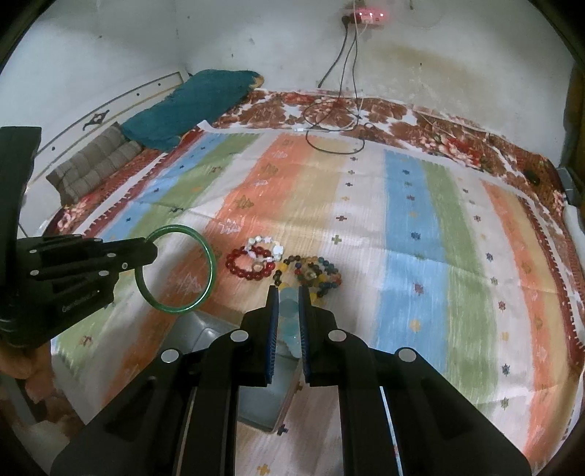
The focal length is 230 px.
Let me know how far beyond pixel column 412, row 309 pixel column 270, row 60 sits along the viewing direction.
0.519 meters
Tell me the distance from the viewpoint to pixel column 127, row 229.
0.401 meters
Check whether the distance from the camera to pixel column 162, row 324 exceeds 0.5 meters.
No
